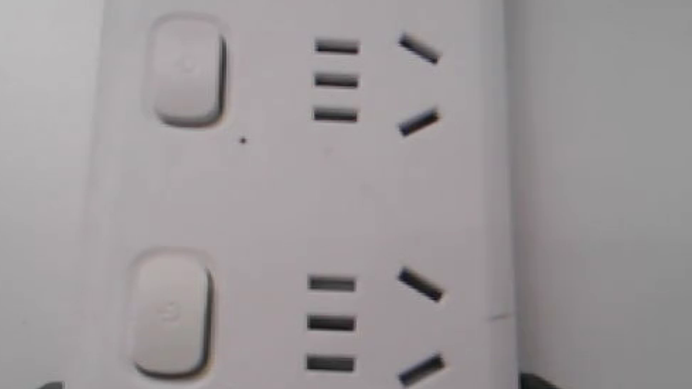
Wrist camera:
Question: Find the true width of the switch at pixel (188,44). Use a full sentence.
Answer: The estimated width of the switch at pixel (188,44) is 1.2 cm.

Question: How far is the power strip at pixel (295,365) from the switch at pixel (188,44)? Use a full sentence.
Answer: The actual distance between the power strip at pixel (295,365) and the switch at pixel (188,44) is close to 5.6 cm.

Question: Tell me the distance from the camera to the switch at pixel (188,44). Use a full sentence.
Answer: The z-distance from the camera to the switch at pixel (188,44) is 11.5 cm.

